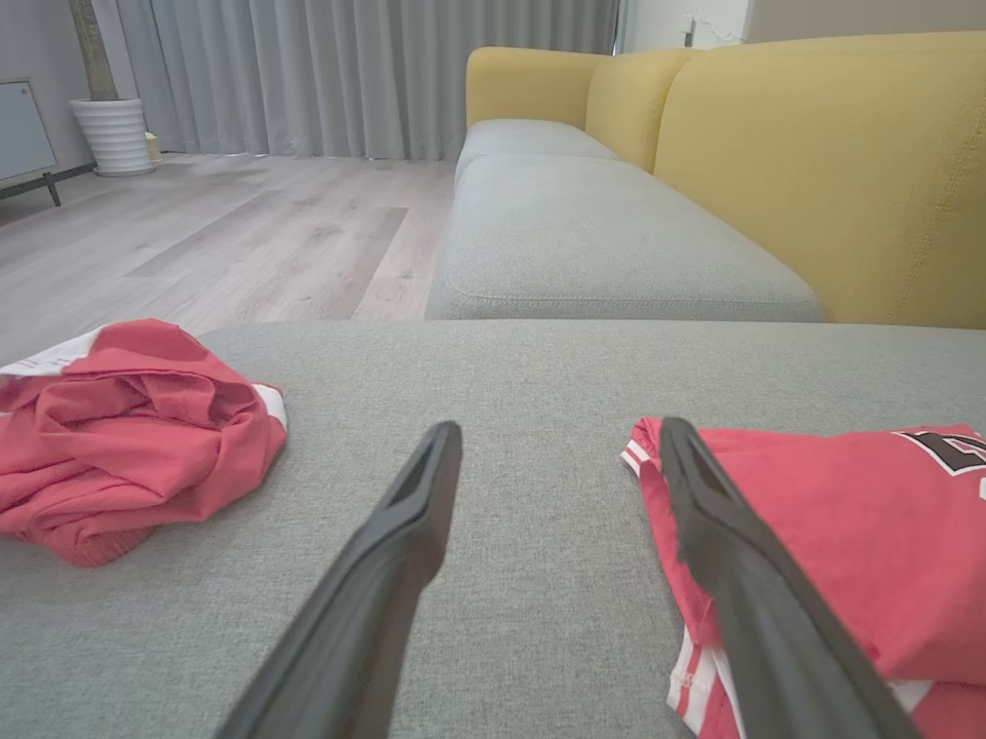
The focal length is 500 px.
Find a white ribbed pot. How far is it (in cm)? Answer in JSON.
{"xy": [111, 119], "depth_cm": 249.5}
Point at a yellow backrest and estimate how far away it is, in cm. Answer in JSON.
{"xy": [919, 160], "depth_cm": 61.1}
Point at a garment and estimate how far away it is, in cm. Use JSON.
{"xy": [134, 439], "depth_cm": 23.2}
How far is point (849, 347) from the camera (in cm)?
46.1
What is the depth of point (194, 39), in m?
2.979
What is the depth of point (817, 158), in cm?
80.0
